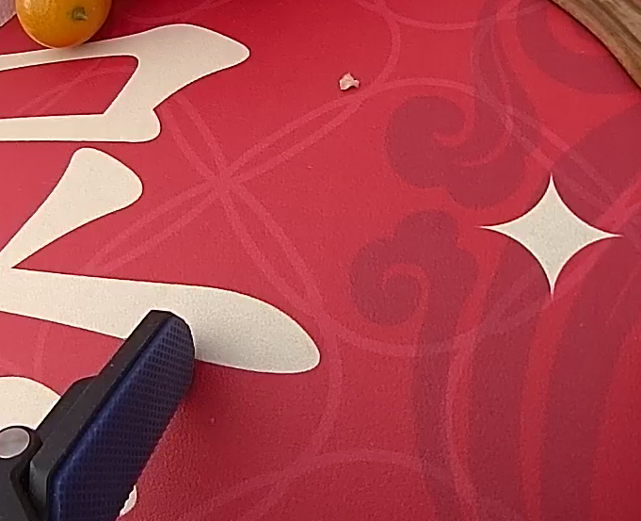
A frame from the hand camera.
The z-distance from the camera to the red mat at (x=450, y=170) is 13.4 cm.
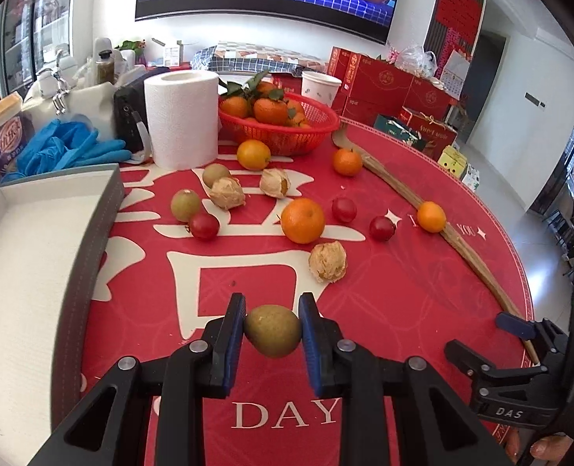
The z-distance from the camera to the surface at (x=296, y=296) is 16.8 cm.
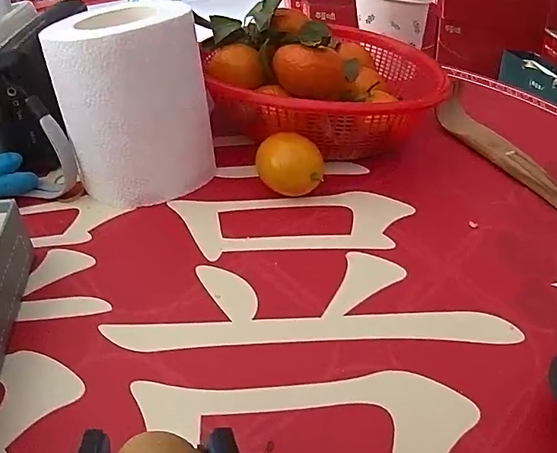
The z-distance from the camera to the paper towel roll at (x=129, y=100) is 21.2 cm.
